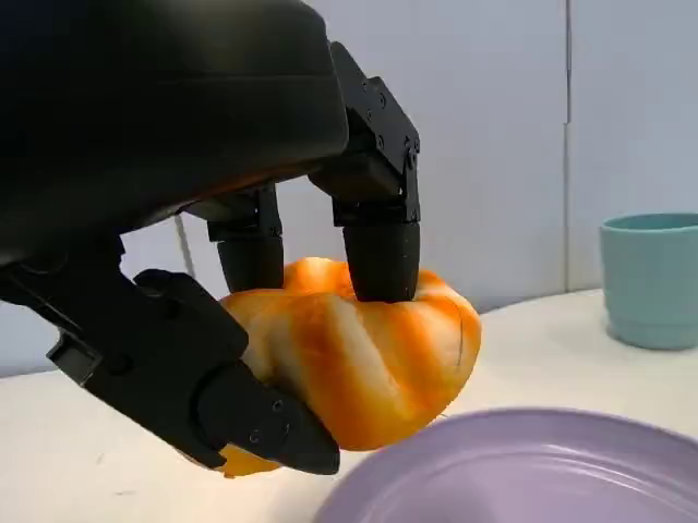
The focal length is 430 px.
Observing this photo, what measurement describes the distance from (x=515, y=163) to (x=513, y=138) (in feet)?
0.076

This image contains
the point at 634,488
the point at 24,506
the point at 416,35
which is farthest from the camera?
the point at 416,35

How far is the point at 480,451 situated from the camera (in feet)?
0.723

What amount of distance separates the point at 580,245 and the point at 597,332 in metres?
0.107

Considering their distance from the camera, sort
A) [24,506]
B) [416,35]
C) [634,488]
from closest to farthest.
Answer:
[634,488] → [24,506] → [416,35]

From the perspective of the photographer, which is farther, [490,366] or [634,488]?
[490,366]

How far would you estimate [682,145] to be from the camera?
0.389m

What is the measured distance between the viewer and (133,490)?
265 millimetres

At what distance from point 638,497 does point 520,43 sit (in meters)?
0.348

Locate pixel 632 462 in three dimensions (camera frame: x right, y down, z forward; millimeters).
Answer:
(128, 92, 196)

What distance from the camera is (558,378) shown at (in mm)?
299

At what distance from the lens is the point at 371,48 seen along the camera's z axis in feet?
1.233

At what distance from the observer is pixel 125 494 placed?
262 mm

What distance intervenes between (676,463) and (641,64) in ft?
1.110

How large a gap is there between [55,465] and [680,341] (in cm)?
44.8

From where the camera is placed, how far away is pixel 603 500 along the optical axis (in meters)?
0.186

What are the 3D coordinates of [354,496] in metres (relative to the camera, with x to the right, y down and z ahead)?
(0.000, 0.110, 0.200)

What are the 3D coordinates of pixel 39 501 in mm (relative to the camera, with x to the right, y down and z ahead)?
(-197, 150, 266)

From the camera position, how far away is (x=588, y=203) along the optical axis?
0.409m

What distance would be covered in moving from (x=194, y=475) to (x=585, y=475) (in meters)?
0.223

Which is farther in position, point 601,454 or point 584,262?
point 584,262

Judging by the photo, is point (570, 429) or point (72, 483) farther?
point (72, 483)

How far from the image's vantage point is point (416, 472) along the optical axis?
0.705ft
